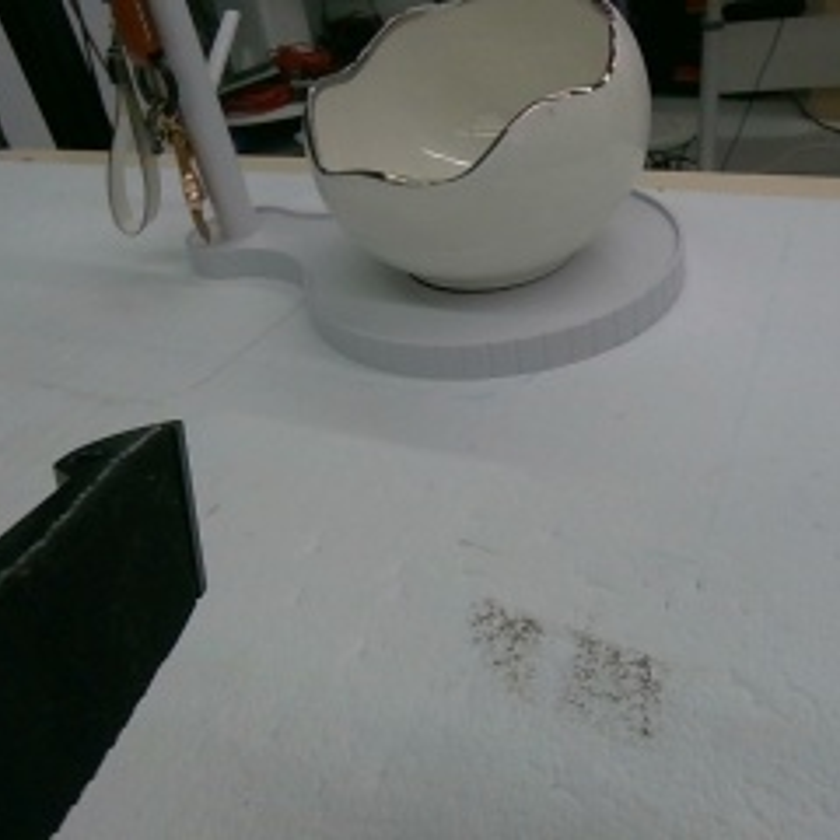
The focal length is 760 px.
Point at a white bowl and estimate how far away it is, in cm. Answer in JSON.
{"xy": [435, 138], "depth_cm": 34.7}
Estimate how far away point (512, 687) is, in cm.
17.9
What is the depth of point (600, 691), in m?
0.176
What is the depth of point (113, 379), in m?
0.317
